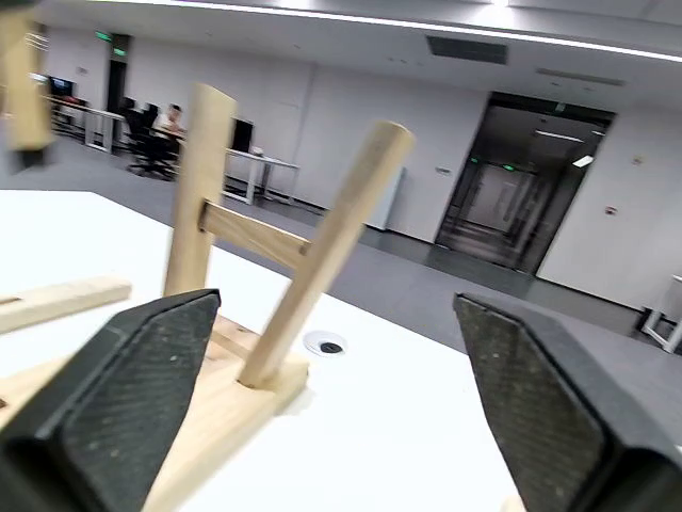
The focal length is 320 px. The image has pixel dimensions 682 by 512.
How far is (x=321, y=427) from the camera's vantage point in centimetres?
26.1

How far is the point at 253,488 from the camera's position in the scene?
198mm

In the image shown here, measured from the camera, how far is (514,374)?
2.73 inches

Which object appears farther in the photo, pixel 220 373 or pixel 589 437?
pixel 220 373

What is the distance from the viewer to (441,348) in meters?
0.456

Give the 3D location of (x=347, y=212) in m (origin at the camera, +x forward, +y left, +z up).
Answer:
(0.215, -0.006, 0.042)

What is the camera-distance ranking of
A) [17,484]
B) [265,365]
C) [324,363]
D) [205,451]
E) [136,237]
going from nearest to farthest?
[17,484], [205,451], [265,365], [324,363], [136,237]

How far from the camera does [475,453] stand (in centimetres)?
28.0

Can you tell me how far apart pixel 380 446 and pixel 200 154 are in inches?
11.12

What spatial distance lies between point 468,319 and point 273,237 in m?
0.192

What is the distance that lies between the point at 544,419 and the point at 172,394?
7.6 centimetres

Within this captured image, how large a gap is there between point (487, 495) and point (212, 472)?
19.9cm

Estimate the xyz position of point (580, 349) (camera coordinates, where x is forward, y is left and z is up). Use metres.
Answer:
(0.063, -0.047, -0.014)

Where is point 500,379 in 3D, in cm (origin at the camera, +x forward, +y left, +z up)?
(7.4, -3.7, -2.4)

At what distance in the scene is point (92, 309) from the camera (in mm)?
327

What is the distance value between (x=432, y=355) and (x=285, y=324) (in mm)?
258

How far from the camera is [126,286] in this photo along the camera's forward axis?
0.370m

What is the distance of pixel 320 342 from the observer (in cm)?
38.2

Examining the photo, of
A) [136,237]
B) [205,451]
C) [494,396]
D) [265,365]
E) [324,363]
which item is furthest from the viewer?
[136,237]

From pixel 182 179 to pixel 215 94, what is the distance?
7.7cm

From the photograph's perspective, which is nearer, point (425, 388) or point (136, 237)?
point (425, 388)

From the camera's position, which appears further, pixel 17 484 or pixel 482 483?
pixel 482 483

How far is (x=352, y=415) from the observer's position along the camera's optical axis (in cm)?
28.3
